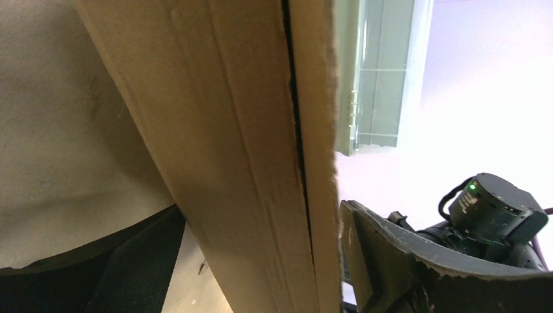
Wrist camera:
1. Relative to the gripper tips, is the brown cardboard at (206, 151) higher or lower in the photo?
Higher
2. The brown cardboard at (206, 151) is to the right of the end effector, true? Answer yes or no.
No
